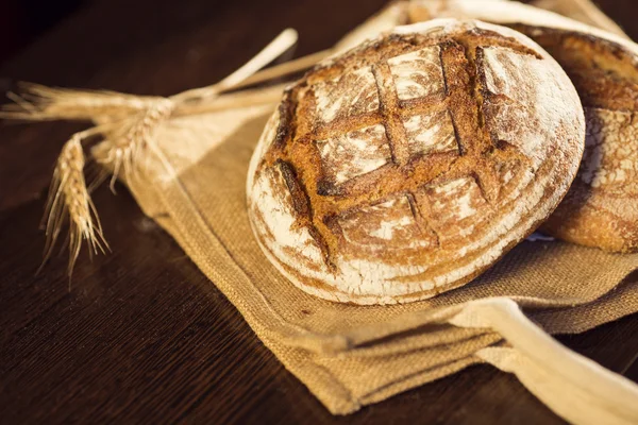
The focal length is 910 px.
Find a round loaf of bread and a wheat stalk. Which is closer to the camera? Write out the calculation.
Round loaf of bread: pixel (413, 163), depth ~ 57.3 cm
Wheat stalk: pixel (72, 204), depth ~ 67.1 cm
Compare the depths: 57.3 < 67.1
Closer to the camera: round loaf of bread
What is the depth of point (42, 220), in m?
0.731
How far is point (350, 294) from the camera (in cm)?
58.2
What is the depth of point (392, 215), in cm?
56.8
